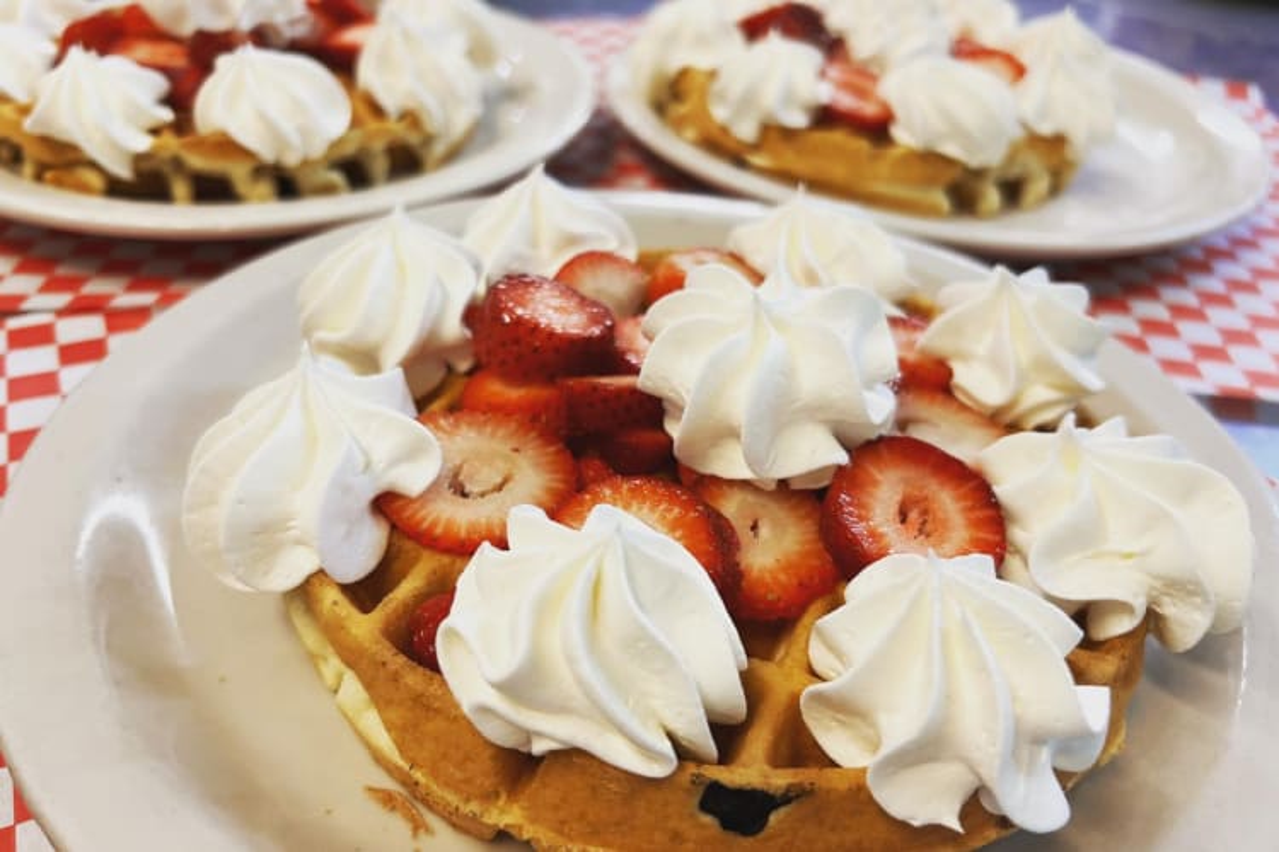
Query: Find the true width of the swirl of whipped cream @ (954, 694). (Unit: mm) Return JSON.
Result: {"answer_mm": 54}
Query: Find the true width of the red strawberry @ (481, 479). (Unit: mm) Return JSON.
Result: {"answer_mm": 37}
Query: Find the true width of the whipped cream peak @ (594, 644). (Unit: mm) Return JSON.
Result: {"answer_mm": 55}
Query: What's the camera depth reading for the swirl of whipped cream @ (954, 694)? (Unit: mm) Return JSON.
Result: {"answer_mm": 321}
